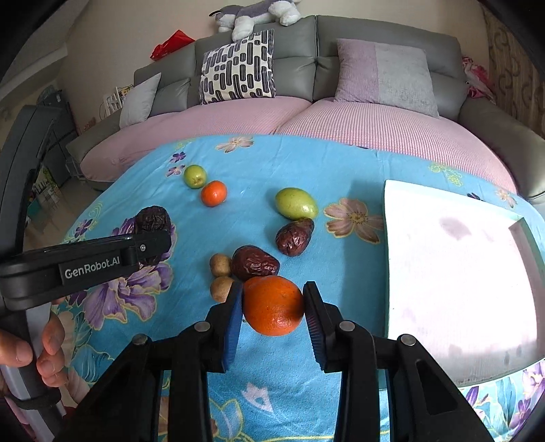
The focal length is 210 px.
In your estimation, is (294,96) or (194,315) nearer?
(194,315)

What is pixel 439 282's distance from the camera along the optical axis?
0.516 ft

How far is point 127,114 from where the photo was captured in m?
1.068

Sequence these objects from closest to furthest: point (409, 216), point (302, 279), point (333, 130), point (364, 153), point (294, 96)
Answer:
1. point (302, 279)
2. point (409, 216)
3. point (364, 153)
4. point (333, 130)
5. point (294, 96)

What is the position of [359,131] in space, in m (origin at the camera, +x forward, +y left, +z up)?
(0.418, -0.206, 0.242)

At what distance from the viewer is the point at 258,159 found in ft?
1.177

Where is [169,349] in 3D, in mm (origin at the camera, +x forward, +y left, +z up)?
(68, 41, -47)

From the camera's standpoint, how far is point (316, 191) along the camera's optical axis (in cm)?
28.1

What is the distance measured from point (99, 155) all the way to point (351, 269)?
1.439 m

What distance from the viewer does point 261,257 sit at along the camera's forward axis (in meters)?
0.188

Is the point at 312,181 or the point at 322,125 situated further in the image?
the point at 322,125

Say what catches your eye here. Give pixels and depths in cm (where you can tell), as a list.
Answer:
- tray (456, 271)
- flowered cloth (340, 163): 32.0 cm

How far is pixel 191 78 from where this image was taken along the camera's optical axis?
1005mm

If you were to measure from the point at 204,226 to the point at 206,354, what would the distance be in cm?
20.9

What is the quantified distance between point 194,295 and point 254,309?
11.2 cm

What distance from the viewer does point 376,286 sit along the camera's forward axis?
0.572 feet

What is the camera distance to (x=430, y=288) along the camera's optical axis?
15.6 cm

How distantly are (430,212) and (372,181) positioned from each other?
3.96 inches
